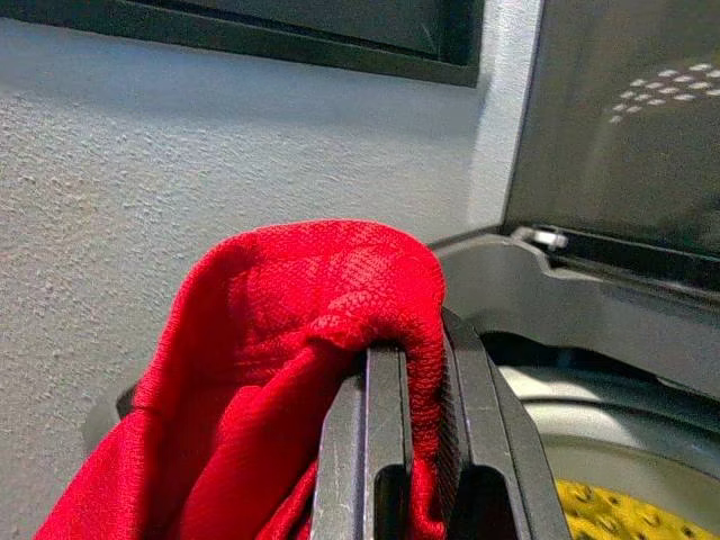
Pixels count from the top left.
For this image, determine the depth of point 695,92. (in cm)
32.6 cm
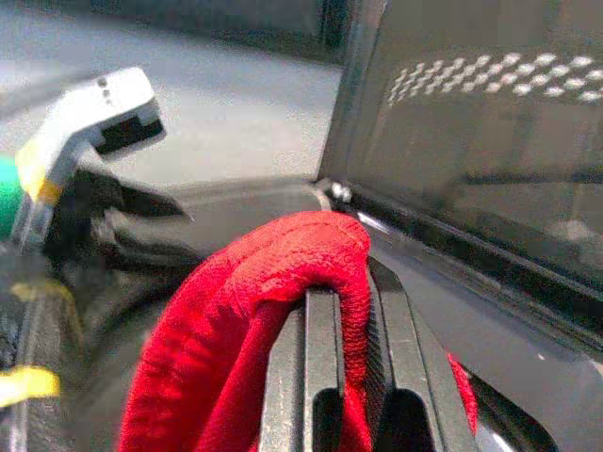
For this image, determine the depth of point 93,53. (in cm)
43.1 cm
